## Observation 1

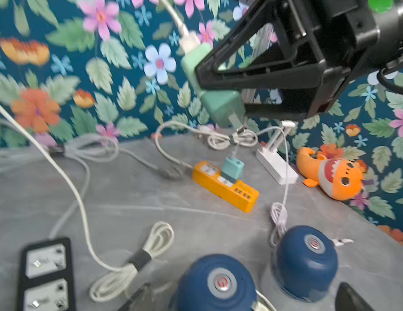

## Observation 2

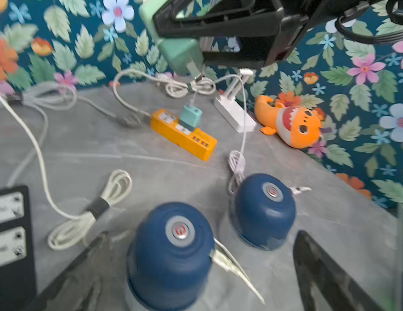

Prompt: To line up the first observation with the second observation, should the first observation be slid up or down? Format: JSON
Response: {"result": "up"}

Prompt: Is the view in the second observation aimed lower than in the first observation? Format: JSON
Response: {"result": "yes"}

